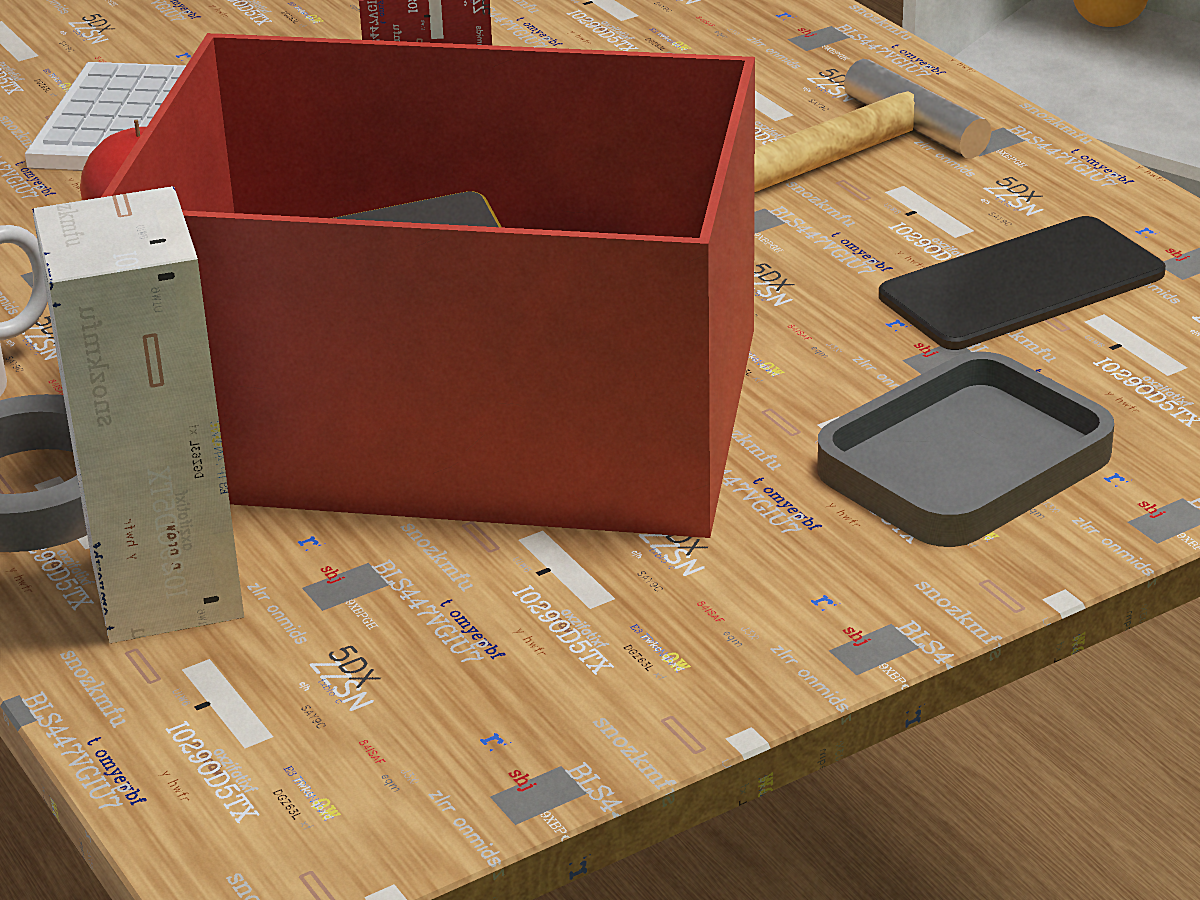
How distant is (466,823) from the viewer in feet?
3.817

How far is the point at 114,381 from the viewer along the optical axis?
3.933 ft

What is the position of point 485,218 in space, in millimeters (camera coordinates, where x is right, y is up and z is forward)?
(-60, 122, 1397)

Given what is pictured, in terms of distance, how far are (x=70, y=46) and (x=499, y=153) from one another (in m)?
0.504

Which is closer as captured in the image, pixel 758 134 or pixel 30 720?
pixel 30 720

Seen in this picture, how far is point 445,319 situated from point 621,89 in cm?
20.6

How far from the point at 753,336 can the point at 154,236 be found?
416 millimetres

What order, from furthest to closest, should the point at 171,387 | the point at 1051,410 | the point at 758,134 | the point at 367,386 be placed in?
the point at 758,134 → the point at 1051,410 → the point at 367,386 → the point at 171,387

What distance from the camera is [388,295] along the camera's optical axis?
128.3 cm

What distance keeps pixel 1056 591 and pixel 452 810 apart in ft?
1.062

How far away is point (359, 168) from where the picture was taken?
1.473 meters

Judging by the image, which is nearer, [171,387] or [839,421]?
[171,387]

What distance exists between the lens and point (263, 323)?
4.278 feet

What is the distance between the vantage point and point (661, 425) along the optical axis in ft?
4.267

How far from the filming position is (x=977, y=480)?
1.364 metres

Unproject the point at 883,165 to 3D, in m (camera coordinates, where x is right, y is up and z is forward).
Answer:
(0.177, 0.178, 1.656)

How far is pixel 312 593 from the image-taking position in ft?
4.283
